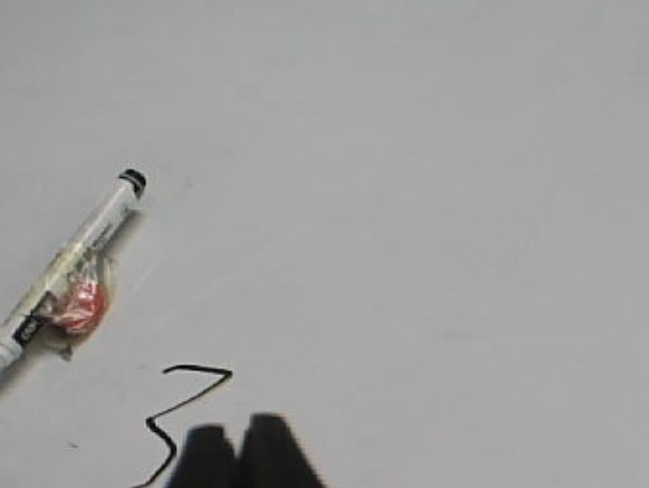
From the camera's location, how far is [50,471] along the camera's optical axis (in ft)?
1.281

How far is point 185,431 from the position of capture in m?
0.388

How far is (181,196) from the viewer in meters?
0.484

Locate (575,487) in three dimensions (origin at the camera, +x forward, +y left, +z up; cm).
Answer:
(33.1, -8.4, -8.2)

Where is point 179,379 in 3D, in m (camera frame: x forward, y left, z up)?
(0.406, 0.063, -0.059)

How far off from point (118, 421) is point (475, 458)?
0.499 ft

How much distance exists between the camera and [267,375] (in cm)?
39.6

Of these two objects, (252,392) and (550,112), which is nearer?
(252,392)

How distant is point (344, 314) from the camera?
1.332ft

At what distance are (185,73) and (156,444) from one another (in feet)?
0.824

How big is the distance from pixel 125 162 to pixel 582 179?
0.794ft

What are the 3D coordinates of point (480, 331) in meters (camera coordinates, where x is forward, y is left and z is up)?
(0.382, -0.062, -0.035)

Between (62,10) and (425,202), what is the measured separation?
0.342m

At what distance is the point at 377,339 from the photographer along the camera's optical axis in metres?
0.393

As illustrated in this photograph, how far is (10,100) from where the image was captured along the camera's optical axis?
58.8 cm

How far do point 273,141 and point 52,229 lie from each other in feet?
0.419

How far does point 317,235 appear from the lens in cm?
44.1

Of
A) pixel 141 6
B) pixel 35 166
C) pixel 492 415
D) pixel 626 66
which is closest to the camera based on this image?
pixel 492 415

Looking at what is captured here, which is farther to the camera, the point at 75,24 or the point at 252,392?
the point at 75,24

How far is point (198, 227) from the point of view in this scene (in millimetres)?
466

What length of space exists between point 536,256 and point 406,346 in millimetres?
67

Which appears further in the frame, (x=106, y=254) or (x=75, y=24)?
(x=75, y=24)

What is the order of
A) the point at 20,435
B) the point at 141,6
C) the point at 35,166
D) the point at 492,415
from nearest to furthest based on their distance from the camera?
1. the point at 492,415
2. the point at 20,435
3. the point at 35,166
4. the point at 141,6
